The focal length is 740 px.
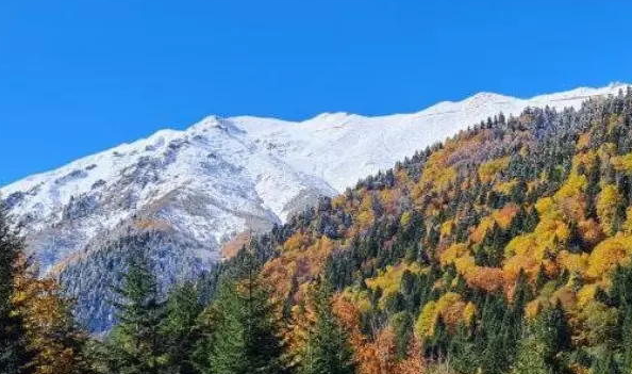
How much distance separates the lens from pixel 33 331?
32256 millimetres

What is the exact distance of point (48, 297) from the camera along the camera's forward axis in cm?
3658

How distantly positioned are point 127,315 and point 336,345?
9595 millimetres

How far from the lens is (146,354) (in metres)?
33.3

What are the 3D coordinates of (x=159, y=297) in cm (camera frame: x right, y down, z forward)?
(-745, 539, 3612)

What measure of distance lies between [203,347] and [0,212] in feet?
35.6

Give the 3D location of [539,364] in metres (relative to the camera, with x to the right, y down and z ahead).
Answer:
(11.28, 8.99, 35.73)

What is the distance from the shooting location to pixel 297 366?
113ft

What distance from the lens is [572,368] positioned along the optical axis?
121 ft

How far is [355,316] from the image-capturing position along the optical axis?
218 feet

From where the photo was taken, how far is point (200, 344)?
36289 millimetres

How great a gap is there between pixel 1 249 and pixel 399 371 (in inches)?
1106

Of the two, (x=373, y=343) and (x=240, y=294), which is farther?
(x=373, y=343)

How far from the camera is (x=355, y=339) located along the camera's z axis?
5348cm

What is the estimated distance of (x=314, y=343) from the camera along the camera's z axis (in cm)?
3415

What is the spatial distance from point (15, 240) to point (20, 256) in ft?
3.61

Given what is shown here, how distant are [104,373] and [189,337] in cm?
449

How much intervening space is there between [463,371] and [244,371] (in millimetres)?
49956

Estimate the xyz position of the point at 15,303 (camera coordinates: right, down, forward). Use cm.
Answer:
(-1244, 493, 3201)

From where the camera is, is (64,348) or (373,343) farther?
(373,343)

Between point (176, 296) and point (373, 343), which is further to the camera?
point (373, 343)
